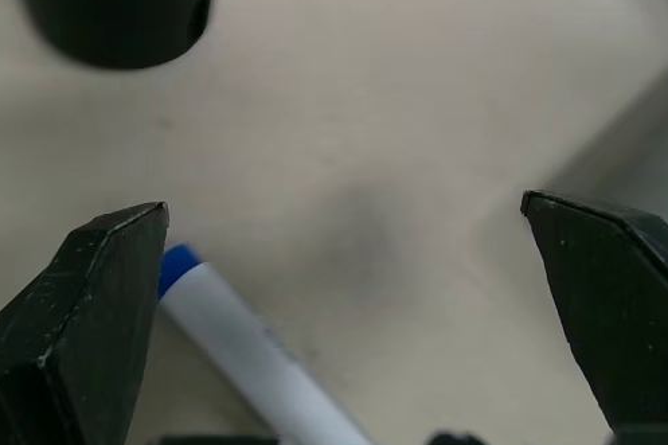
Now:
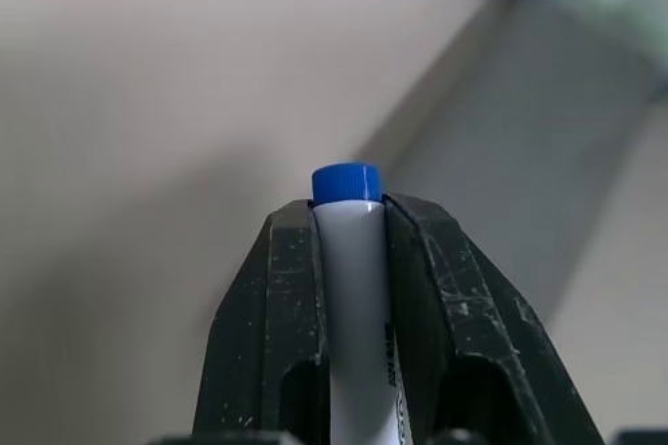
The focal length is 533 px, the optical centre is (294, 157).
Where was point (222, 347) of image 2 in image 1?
on the gripper
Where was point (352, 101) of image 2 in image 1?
[597, 106]
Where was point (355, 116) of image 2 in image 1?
[600, 118]
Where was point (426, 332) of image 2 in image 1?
on the gripper
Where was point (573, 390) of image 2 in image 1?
on the gripper
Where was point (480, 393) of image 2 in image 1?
on the gripper
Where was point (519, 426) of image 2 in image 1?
on the gripper
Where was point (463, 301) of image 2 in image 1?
on the gripper
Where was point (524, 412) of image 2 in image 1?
on the gripper
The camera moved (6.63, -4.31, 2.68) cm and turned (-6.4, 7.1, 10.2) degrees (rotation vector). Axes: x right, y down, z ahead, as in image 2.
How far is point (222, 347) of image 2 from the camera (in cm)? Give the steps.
In image 1: it moves with the camera, so can't triangulate
Depth by eye ~ 6.5 cm
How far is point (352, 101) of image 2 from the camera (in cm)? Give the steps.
In image 1: (597, 106)
Lens distortion: small
Without the rotation = (597, 106) rotated by (6.4, -7.1, -10.2) degrees = (503, 4)
Disparity in x = 503 - 352 = 151 px
Pixels from centre = 503 - 294 = 209 px
Depth = (focal length * move right - pixels from centre * move ahead) / disparity = (533 * 6.63 - 209 * 2.68) / 151 = (3533.79 - 560.12) / 151 = 2973.67 / 151 = 19.7 cm
